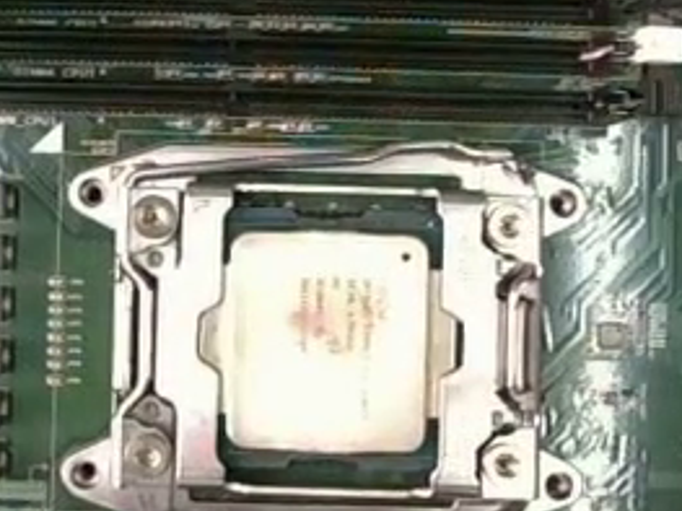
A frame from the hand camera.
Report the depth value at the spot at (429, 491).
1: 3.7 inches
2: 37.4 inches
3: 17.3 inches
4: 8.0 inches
4
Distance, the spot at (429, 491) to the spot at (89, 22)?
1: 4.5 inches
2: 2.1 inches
1
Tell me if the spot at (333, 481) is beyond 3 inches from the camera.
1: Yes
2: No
1
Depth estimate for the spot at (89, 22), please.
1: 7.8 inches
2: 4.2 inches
1
